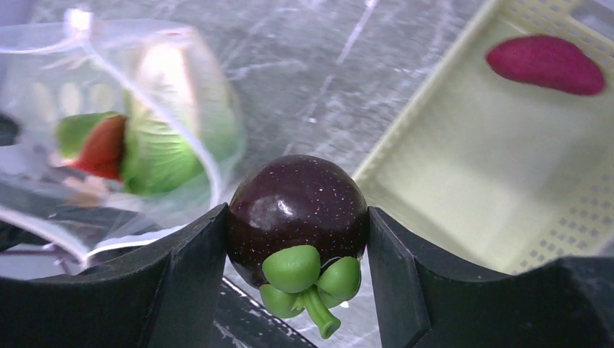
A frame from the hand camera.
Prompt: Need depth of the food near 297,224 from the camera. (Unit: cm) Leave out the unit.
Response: 11.3

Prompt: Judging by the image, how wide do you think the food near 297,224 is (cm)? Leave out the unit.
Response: 5.7

